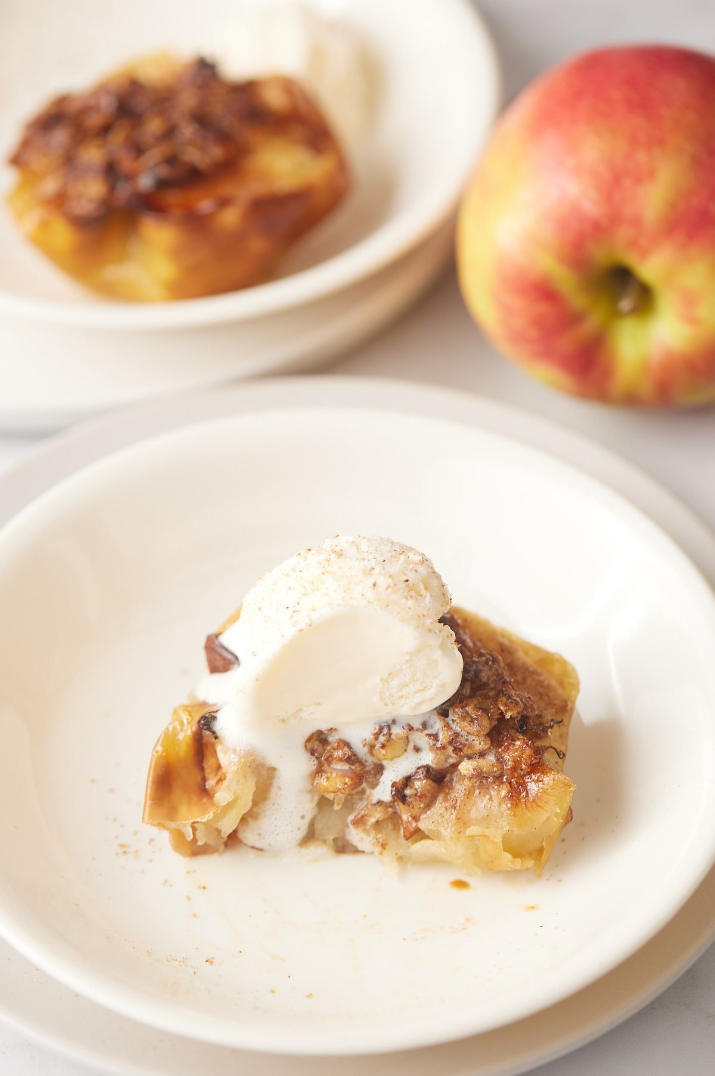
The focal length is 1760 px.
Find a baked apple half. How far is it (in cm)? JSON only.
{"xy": [176, 179], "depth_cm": 40.7}
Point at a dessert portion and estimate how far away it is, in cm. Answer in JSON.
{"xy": [367, 723], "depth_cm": 31.7}
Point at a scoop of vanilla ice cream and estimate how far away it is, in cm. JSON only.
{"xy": [341, 638], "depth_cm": 30.7}
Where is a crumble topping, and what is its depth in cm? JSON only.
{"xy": [154, 136], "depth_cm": 41.4}
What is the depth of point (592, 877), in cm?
30.6
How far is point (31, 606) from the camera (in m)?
0.34
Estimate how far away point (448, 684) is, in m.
0.31
